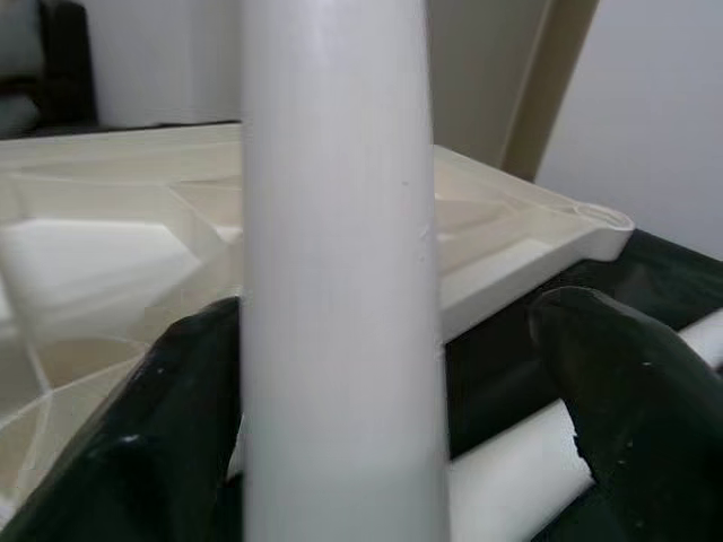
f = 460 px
Let me know the depth of the spot at (311, 253). 72 millimeters.
is the spot at (601, 331) further away than 50 millimeters from cam Yep.
Work out how far the spot at (421, 239) is from the spot at (311, 253). 20 millimeters.
How far is the spot at (297, 108) from where the picture was taken? 73 millimeters.
Would you say the spot at (390, 172) sits under 200 millimeters away from the camera? Yep.
